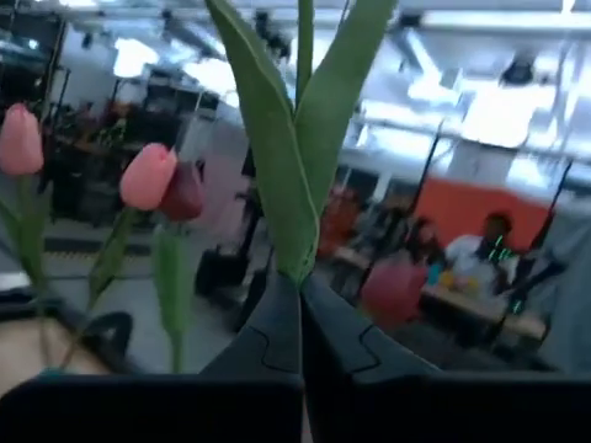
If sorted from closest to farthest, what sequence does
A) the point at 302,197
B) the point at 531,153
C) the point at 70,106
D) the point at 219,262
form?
1. the point at 302,197
2. the point at 219,262
3. the point at 531,153
4. the point at 70,106

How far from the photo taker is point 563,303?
12.704 feet

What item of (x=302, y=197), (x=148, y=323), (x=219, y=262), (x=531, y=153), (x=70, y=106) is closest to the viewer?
(x=302, y=197)

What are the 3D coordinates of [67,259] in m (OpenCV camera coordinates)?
(-1.833, 0.302, 3.040)

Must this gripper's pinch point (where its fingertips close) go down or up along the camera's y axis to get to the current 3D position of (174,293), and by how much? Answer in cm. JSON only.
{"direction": "down", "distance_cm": 3.3}

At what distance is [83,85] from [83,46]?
46.3 cm

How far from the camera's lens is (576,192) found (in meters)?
3.912

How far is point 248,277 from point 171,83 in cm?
270.3

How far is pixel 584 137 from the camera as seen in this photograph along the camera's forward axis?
12.566 feet

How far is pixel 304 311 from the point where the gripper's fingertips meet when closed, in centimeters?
2.5

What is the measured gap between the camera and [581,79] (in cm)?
374.4

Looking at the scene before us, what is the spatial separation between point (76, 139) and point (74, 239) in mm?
1588

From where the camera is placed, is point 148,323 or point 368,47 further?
point 148,323

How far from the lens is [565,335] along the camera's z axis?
384.2 centimetres

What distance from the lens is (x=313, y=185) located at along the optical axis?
0.115 meters

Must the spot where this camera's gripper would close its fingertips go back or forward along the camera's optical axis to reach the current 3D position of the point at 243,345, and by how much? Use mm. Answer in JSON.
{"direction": "back", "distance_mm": 43}

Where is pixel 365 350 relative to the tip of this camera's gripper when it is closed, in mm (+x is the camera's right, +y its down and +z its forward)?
(11, 2, -43)

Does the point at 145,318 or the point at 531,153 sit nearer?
the point at 145,318

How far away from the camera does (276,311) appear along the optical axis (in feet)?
0.262

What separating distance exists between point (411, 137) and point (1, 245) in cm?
380.6

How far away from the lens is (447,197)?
353.5 cm

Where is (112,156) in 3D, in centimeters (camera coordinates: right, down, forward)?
(-218.8, -77.3, 459.4)

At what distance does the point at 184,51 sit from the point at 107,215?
2198 mm

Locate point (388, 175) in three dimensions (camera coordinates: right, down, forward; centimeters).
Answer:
(95.4, -47.9, 426.5)

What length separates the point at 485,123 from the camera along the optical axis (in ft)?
13.408

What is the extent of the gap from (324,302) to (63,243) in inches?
150.58

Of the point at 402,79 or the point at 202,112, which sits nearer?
the point at 402,79
